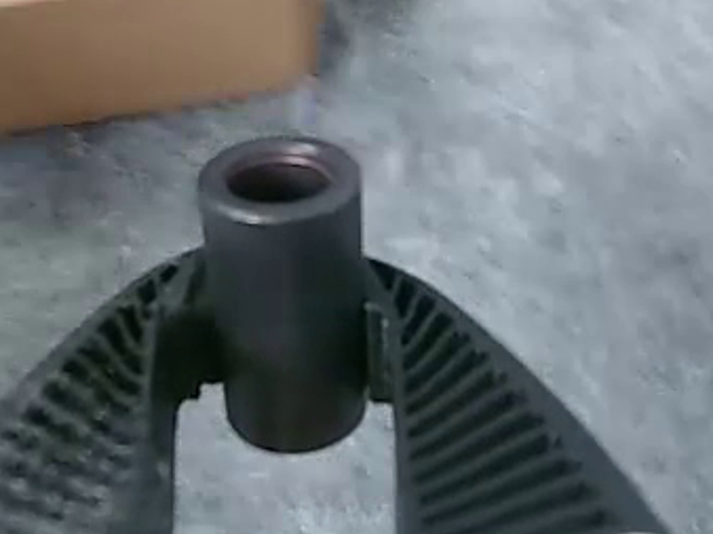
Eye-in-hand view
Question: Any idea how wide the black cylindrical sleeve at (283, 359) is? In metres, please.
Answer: 0.020 m

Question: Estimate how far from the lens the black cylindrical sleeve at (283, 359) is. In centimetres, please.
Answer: 11.8 cm

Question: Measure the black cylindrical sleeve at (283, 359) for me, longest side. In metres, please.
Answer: 0.041 m

